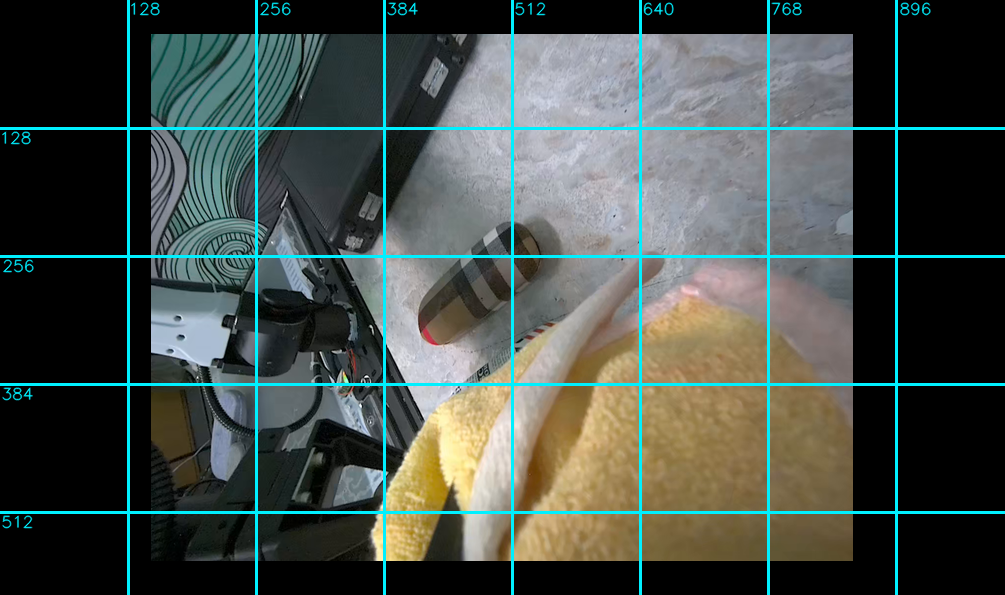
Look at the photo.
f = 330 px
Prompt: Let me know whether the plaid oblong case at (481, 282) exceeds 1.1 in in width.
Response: Yes.

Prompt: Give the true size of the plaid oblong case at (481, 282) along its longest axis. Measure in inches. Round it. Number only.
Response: 6

